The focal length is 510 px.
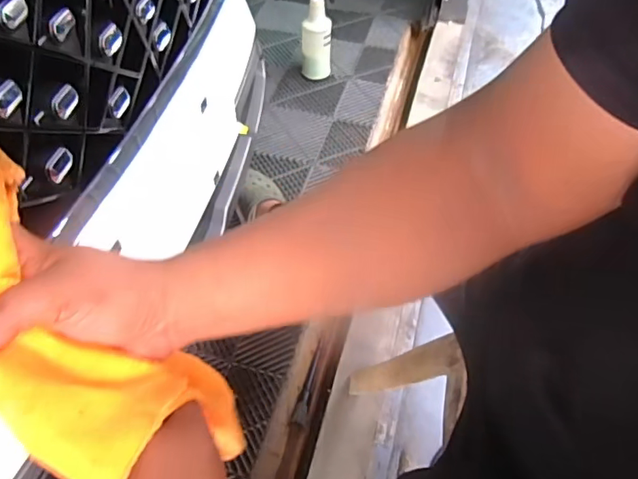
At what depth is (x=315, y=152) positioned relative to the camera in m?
1.433

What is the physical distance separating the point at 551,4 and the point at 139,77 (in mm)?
2172

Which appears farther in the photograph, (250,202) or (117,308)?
(250,202)

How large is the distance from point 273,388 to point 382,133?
830 millimetres

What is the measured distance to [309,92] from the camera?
1.587 meters

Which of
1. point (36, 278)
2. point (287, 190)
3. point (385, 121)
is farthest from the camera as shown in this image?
point (385, 121)

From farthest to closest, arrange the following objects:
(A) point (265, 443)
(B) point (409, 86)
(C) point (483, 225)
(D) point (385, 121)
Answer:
(B) point (409, 86) → (D) point (385, 121) → (A) point (265, 443) → (C) point (483, 225)

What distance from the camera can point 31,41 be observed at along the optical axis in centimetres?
33.4

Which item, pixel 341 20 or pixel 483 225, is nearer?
pixel 483 225

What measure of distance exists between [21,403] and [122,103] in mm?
311

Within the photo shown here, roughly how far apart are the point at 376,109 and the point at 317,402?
3.037 ft

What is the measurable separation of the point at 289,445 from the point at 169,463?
2.228ft

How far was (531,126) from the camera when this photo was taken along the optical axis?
30.2 centimetres

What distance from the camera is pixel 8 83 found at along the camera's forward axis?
0.322 meters

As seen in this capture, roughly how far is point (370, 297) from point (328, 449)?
2.054ft

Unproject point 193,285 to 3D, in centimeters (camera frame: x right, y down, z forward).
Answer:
(-7.8, 2.8, 30.8)

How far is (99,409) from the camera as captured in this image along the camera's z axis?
0.920 feet

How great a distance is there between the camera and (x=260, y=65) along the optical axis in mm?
1047

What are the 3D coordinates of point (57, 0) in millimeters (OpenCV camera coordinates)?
(-187, -171, 365)

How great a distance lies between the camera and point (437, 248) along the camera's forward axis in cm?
34.9

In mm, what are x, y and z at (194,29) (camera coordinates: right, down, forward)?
(-150, -251, 620)

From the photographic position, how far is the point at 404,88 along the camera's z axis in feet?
5.648

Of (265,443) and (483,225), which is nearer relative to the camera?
(483,225)
